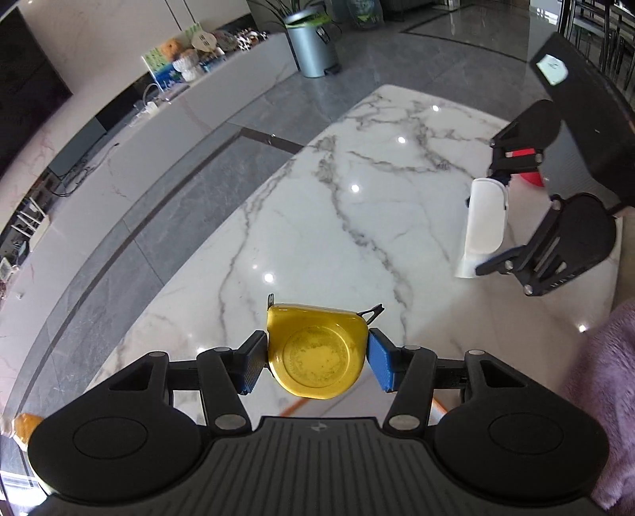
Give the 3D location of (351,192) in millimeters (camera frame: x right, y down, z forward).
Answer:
(47, -103, 412)

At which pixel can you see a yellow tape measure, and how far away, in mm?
(318, 349), 128 mm

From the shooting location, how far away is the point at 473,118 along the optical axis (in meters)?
0.436

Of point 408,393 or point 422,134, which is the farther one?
point 422,134

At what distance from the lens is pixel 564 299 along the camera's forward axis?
253 millimetres

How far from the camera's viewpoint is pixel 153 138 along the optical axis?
1.258m

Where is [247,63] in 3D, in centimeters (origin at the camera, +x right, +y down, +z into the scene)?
(-41.2, -116.7, 139.2)

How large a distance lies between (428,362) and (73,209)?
1.639 metres

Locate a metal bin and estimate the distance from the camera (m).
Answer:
(314, 48), 1.379 m

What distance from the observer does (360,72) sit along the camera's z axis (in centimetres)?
146.6

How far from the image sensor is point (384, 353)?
106 millimetres

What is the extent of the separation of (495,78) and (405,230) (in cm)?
159.6

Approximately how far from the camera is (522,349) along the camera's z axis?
0.246m

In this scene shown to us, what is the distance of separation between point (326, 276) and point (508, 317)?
21.8 centimetres

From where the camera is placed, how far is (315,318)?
129 mm

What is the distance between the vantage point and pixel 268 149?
1.241 meters

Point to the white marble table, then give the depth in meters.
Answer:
[337,222], 0.391 meters

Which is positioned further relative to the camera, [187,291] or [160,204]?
[160,204]

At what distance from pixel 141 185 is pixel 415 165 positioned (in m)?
1.451

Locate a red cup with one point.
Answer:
[530,177]
